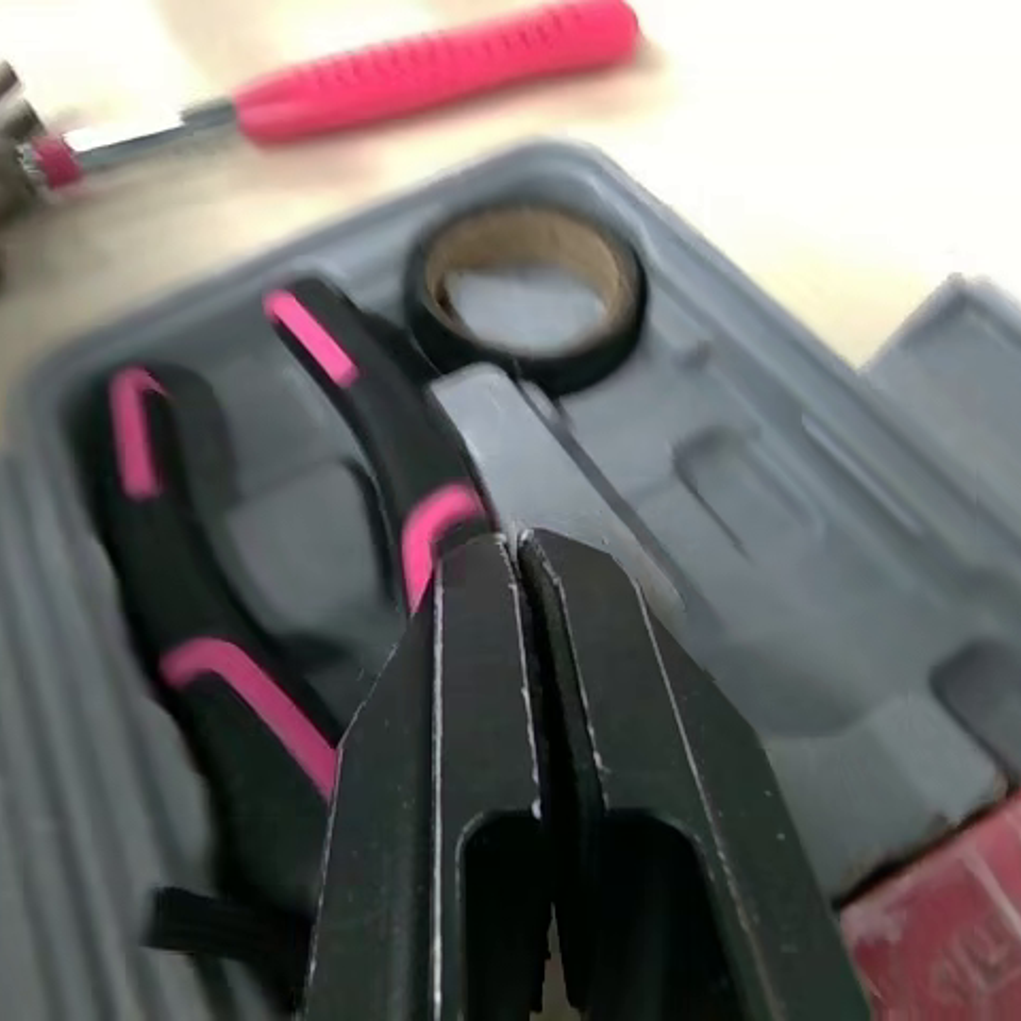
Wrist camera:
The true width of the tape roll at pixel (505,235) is 0.042 m.
